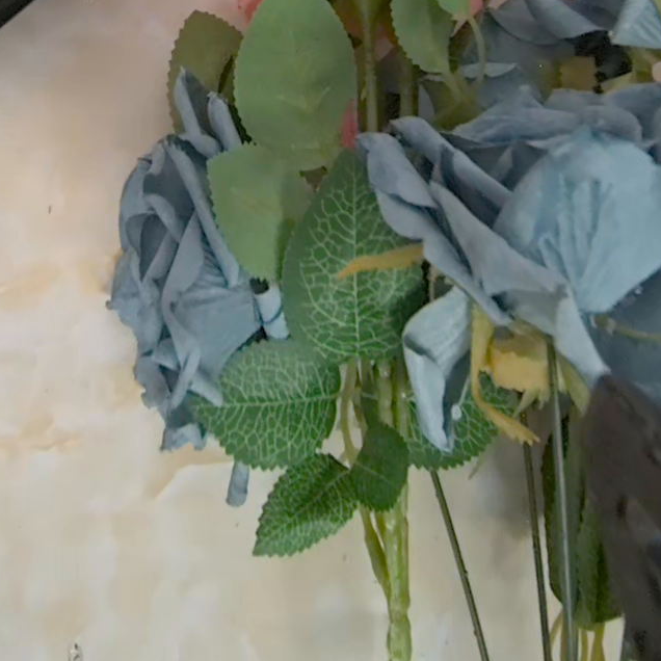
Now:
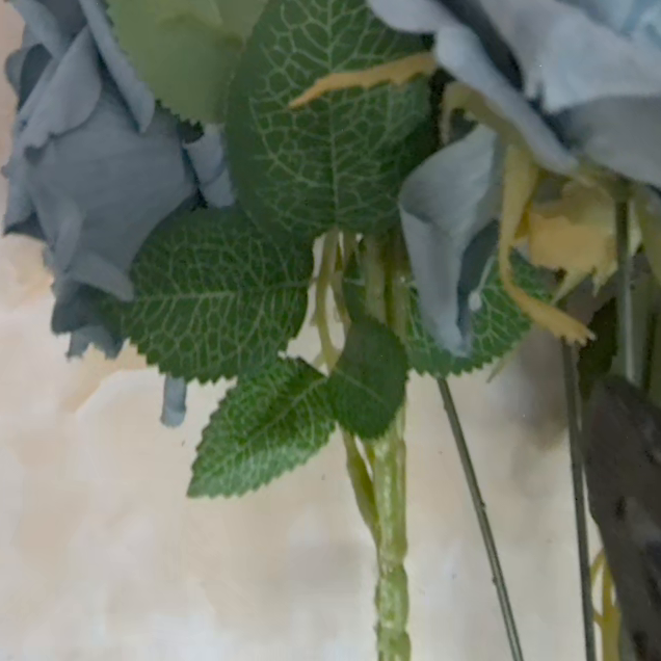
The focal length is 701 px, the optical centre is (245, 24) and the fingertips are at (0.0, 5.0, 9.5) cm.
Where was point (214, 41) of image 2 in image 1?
[277, 223]
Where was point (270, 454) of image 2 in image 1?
[311, 525]
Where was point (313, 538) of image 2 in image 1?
[337, 606]
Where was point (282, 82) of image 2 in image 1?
[322, 253]
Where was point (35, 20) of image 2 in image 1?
[161, 209]
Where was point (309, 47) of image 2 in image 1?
[340, 229]
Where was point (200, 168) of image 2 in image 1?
[264, 311]
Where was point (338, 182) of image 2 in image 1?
[359, 323]
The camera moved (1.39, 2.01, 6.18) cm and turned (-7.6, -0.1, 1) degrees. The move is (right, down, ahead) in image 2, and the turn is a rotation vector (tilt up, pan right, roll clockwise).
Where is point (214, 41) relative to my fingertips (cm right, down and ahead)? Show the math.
Match in image 1: (277, 223)
Lens distortion: small, but non-square pixels can throw off triangulation
Depth: about 11.8 cm
Right of the camera = (x - centre x) * depth / focal length = (214 - 245) * 11.8 / 701 = -0.5 cm
Down from the camera = (y - centre y) * depth / focal length = (41 - 24) * 11.8 / 701 = 0.3 cm
Offset = (right, down, depth) - fingertips = (-0.5, 0.3, 11.8) - (0.0, 5.0, 9.5) = (-0.5, -4.7, 2.3) cm
Between the fingers? no
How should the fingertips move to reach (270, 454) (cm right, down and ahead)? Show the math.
Match in image 1: (311, 525)
Lens distortion: small, but non-square pixels can throw off triangulation
Depth: about 12.3 cm
Right of the camera: about 0.4 cm
Down from the camera: about 7.1 cm
Offset = (right, down, depth) - fingertips = (0.4, 7.1, 12.3) - (0.0, 5.0, 9.5) = (0.4, 2.1, 2.8) cm
Between the fingers? no
